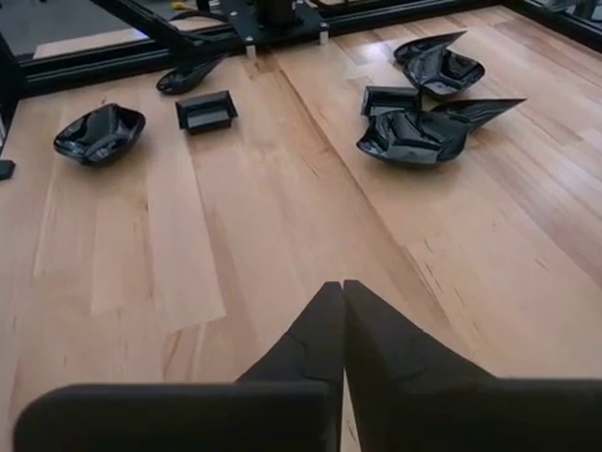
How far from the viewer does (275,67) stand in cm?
54.0

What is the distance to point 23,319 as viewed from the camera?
291mm

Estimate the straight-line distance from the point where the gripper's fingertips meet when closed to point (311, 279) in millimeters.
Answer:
191

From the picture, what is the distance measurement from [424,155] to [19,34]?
3.570 metres

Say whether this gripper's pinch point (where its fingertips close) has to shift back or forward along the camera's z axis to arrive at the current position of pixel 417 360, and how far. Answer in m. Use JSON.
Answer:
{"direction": "back", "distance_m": 0.045}

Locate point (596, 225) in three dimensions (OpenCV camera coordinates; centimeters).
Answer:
(23.4, 0.0, 31.8)

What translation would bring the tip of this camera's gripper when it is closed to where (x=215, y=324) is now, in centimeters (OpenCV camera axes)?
(-7.0, 4.8, 16.9)

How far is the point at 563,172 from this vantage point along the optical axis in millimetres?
363

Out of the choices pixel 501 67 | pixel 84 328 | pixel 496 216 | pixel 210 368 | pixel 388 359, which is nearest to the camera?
pixel 388 359

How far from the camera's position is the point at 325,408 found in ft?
0.114

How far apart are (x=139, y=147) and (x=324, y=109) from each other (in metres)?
0.204

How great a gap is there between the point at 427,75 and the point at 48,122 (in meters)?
0.446

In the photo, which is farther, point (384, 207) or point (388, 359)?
point (384, 207)

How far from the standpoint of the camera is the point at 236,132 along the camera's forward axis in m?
0.439

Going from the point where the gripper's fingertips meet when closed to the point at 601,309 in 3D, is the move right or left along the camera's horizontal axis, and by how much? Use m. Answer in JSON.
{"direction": "right", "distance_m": 0.190}

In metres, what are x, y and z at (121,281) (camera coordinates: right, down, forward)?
(-0.136, 0.042, 0.308)

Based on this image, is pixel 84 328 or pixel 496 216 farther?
pixel 496 216

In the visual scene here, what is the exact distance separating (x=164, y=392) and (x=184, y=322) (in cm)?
26.0

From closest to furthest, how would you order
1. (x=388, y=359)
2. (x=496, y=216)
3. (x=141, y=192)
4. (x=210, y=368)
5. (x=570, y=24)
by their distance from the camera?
1. (x=388, y=359)
2. (x=210, y=368)
3. (x=496, y=216)
4. (x=141, y=192)
5. (x=570, y=24)

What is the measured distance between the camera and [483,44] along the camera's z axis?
0.553 metres

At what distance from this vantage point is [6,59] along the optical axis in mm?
494

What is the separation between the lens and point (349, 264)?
307 mm

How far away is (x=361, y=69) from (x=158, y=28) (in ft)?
0.883

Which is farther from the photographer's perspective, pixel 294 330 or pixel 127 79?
pixel 127 79

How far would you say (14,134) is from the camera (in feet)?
1.532

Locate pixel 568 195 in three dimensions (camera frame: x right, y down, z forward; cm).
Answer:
(22.9, -2.6, 34.3)

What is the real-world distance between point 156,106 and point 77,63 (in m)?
0.165
